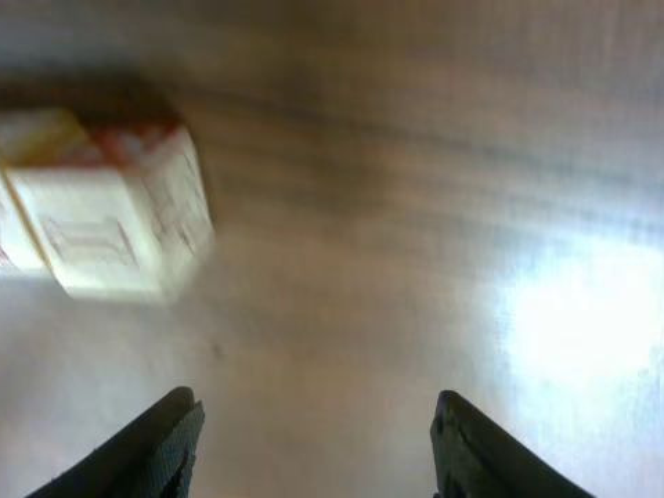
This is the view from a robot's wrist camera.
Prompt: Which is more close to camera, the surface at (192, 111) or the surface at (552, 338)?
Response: The surface at (192, 111) is closest.

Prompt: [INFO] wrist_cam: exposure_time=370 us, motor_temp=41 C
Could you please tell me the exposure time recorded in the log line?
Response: The recorded exposure time is 370 us.

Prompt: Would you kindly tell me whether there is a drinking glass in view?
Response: No, there isn't.

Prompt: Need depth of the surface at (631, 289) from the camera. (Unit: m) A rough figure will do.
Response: It's 0.12 meters away.

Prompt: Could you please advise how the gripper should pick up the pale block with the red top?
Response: Grip it gently by opposite sides.

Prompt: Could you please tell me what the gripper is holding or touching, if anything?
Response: The gripper does not appear to be holding or touching anything.

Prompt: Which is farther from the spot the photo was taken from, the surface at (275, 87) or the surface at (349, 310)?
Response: The surface at (349, 310), I'd say.

